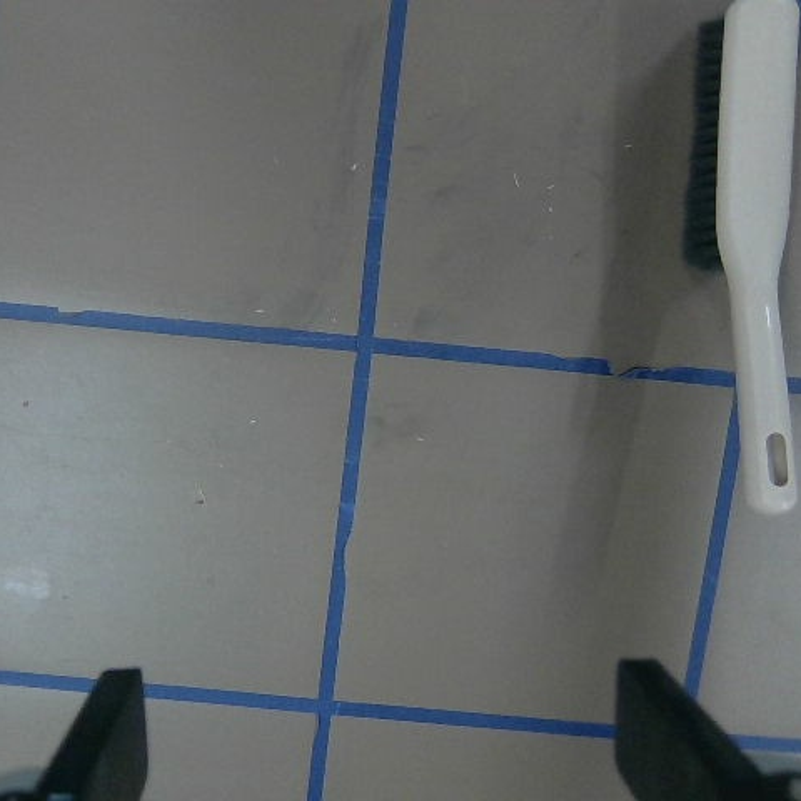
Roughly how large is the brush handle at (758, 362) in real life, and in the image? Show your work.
Actual span ≈ 12.8 cm
Edge pixels: (751, 276), (772, 513)
Apparent span = sqrt((772 - 751)^2 + (513 - 276)^2) = 238 px
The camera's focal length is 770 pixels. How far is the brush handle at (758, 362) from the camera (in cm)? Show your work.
Distance from the camera = focal length * actual span / apparent span = 770 * 12.8 / 238 = 41.4 cm
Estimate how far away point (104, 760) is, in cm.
11.8
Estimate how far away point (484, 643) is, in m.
0.505
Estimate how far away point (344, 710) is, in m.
0.511
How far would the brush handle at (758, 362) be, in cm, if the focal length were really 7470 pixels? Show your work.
Distance from the camera = focal length * actual span / apparent span = 7470 * 12.8 / 238 = 401.7 cm
